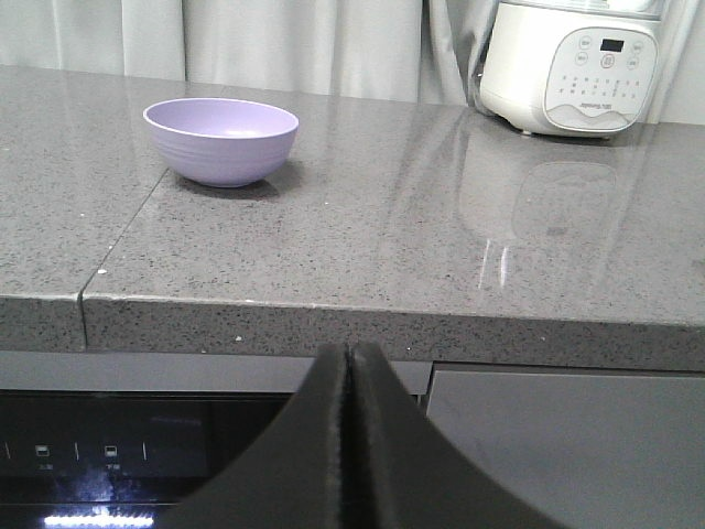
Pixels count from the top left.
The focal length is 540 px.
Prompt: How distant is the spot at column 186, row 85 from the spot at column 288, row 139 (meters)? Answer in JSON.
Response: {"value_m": 0.468}

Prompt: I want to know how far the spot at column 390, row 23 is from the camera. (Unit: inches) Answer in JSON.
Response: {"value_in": 34.7}

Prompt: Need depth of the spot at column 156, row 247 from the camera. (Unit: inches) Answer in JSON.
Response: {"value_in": 15.3}

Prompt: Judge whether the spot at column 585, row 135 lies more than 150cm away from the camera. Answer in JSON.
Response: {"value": false}

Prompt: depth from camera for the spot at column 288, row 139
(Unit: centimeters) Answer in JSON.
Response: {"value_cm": 47.8}

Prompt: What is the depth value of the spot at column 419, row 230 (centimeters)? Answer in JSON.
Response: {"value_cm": 45.9}

